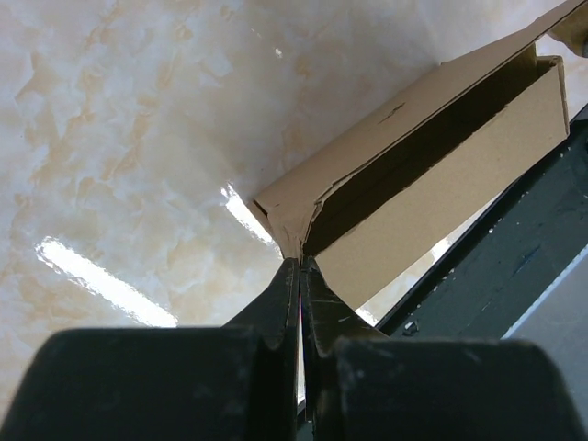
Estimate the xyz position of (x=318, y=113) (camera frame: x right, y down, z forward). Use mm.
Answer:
(14, -77, 255)

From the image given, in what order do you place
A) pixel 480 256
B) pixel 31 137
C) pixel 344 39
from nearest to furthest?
pixel 31 137 → pixel 344 39 → pixel 480 256

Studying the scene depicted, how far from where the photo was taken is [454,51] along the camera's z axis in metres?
0.277

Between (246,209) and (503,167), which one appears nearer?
(503,167)

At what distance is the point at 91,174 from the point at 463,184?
0.218 metres

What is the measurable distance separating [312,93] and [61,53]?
0.151 meters

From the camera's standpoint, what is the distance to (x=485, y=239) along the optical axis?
34.2 cm

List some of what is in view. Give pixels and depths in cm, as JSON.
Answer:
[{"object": "paper box", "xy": [441, 184], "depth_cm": 18.6}]

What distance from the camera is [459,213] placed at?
199 millimetres

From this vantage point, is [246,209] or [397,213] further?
[246,209]

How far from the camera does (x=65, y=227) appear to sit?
0.222 meters

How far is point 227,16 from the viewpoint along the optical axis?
0.718ft

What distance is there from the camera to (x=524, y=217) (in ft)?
1.147

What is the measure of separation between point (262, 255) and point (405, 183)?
129mm

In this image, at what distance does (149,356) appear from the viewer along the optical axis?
33 millimetres

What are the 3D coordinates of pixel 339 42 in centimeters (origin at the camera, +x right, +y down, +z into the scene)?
(2.8, -12.3, 24.6)

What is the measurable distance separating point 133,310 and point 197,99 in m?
0.151

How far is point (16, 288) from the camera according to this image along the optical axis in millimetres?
222
